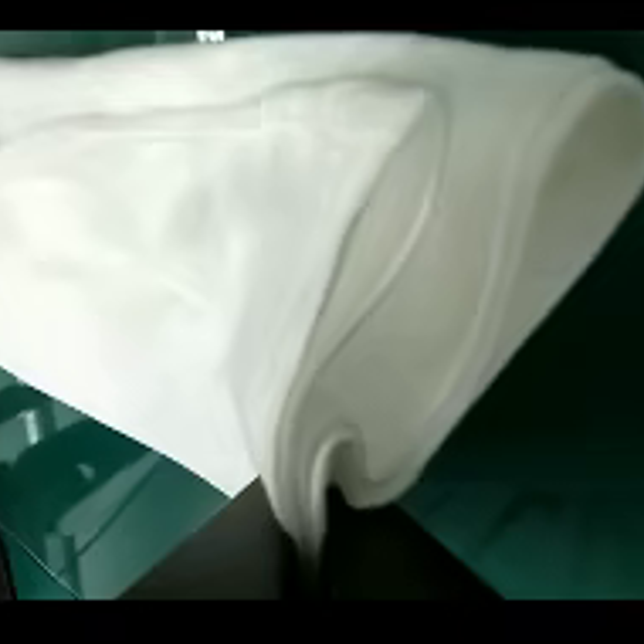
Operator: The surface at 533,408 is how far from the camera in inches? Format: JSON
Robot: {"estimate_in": 9.0}
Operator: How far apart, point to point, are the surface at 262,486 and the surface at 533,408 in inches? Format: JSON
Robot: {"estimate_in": 4.3}
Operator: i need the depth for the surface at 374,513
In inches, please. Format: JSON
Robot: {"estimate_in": 5.3}
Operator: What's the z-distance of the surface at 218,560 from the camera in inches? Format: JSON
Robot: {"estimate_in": 4.4}
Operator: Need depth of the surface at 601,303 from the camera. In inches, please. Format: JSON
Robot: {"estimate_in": 8.1}
